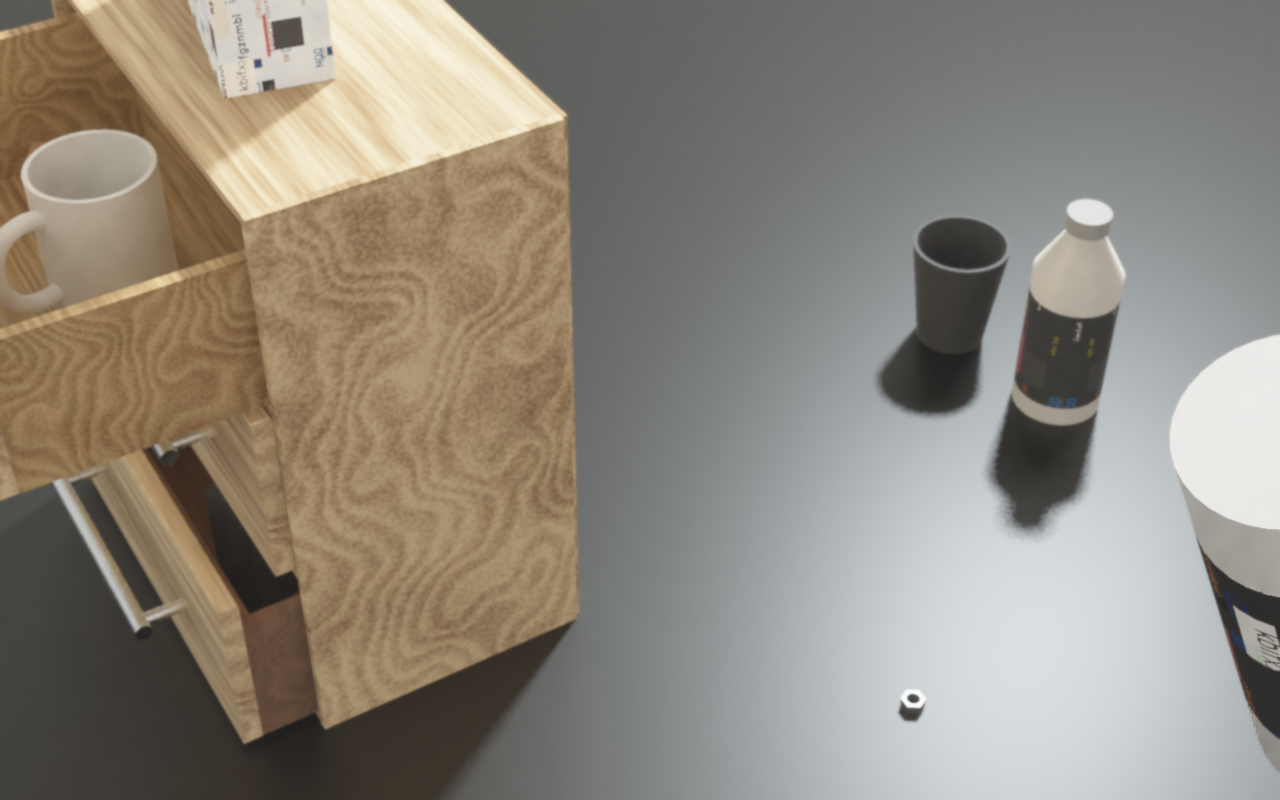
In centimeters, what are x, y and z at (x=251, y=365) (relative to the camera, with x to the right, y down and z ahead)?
(-19.8, -1.8, 98.1)

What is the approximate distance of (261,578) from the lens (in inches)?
46.81

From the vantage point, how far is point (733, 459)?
134.1 centimetres

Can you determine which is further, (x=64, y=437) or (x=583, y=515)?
(x=583, y=515)

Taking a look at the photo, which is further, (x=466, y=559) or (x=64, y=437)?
(x=466, y=559)

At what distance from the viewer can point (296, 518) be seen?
1.044 m

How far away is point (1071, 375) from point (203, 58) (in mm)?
641

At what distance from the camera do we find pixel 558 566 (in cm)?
118.6

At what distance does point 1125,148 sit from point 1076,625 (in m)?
0.571

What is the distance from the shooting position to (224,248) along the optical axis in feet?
3.611

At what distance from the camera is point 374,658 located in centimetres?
114.4

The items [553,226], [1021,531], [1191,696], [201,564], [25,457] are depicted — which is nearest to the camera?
[25,457]

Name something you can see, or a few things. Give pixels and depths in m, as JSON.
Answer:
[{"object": "nut", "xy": [914, 697], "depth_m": 1.173}, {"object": "mug", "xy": [95, 228], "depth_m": 0.998}]

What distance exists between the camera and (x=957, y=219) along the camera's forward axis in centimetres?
142.1

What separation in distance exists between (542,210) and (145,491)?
31.5 cm

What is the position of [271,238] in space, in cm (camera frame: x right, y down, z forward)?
(-17.8, -7.8, 92.9)

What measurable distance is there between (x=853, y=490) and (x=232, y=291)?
20.51 inches

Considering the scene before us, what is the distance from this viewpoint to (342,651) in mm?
1125
